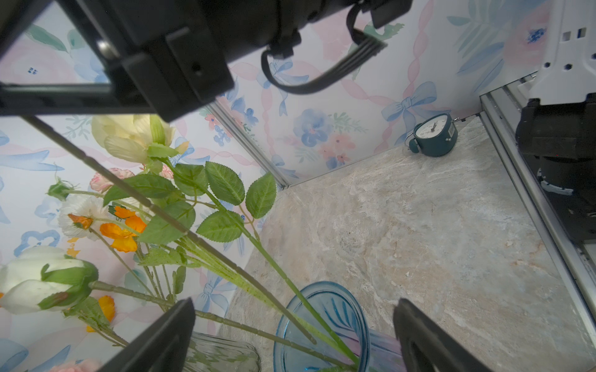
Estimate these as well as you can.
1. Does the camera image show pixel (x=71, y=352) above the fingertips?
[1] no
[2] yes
1
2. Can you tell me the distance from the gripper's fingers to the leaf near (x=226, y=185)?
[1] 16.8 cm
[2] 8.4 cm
1
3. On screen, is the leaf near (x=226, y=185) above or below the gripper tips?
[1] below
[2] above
2
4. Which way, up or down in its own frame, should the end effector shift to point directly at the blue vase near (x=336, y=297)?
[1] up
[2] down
2
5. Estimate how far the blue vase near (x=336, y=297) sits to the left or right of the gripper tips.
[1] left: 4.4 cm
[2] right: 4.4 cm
2
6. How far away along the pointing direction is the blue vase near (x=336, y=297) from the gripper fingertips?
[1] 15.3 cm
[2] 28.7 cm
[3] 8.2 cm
3
